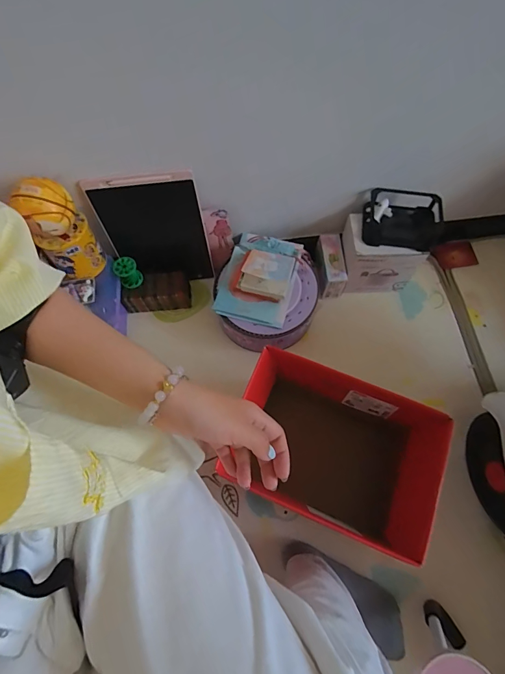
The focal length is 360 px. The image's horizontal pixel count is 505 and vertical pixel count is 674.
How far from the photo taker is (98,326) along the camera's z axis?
285 millimetres

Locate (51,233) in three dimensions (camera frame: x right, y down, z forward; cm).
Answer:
(-32.8, -16.9, 59.6)

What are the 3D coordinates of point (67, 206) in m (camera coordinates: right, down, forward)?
(-0.292, -0.206, 0.574)

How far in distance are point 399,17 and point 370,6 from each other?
0.050 m

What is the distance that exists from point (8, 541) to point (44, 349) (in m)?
0.149

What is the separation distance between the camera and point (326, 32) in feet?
1.475

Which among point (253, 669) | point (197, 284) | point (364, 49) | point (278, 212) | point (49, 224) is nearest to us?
point (253, 669)

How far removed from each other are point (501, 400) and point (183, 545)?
53.9cm

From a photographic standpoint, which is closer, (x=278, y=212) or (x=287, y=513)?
(x=287, y=513)

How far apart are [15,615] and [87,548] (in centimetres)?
6.1

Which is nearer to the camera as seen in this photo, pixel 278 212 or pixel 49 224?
pixel 49 224

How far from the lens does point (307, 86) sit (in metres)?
0.516

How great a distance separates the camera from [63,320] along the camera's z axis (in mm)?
277

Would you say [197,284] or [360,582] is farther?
[197,284]

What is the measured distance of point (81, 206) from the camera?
2.125 feet

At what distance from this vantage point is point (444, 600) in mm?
639

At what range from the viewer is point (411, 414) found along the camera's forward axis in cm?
54.5

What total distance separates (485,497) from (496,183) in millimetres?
587

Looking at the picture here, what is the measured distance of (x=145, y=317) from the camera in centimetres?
80.5

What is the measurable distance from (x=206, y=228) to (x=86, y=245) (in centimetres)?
22.2

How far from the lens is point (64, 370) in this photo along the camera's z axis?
28.4 centimetres

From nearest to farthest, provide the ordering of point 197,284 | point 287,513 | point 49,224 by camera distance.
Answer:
point 49,224
point 287,513
point 197,284

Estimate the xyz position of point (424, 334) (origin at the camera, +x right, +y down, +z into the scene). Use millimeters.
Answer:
(360, -6, 765)
